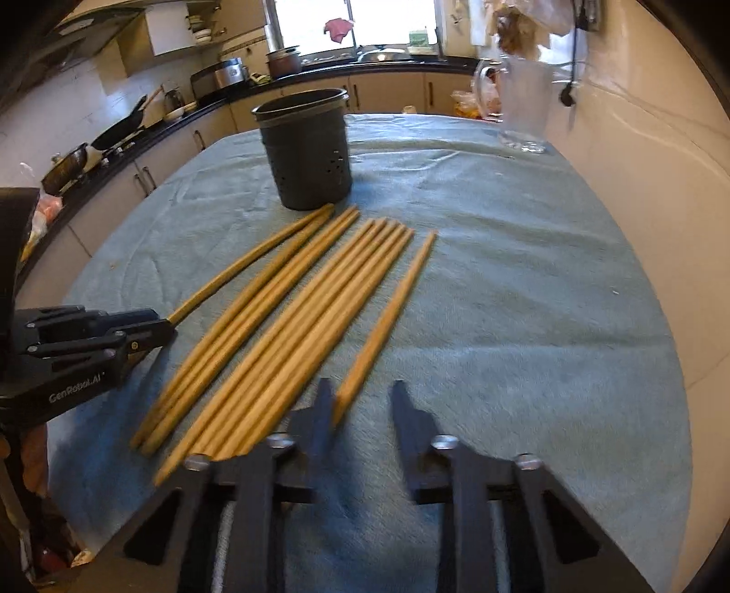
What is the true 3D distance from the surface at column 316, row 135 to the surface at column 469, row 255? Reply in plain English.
Roughly 14.6 centimetres.

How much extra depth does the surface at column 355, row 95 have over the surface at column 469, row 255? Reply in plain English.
87.8 centimetres behind.

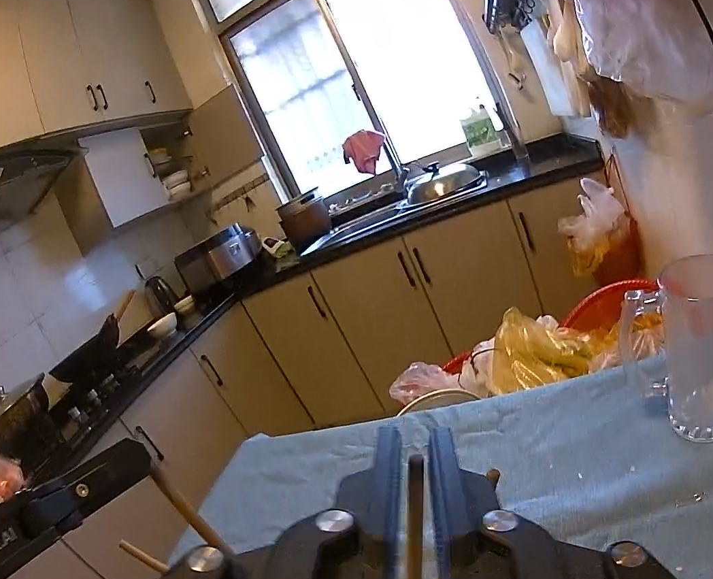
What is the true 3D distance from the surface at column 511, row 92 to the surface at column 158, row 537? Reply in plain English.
Roughly 199.4 centimetres.

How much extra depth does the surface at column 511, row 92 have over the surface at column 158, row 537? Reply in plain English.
56.2 centimetres behind.

